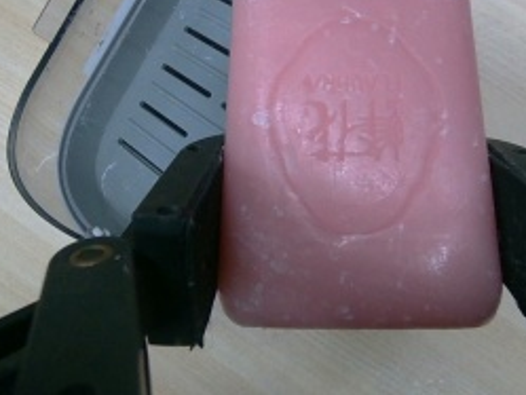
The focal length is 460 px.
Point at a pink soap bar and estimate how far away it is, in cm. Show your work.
Position in the image: (358, 250)
Edges: (227, 144), (484, 144)
Apparent size = 484 - 227 = 257 px
True size ≈ 4.8 cm
Distance from the camera = focal length * true size / apparent size = 460 * 4.8 / 257 = 8.6 cm
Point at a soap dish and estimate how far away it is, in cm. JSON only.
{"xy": [123, 93], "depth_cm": 17.2}
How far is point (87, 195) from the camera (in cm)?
16.3
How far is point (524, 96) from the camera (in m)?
0.186
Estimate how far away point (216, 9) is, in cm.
16.7
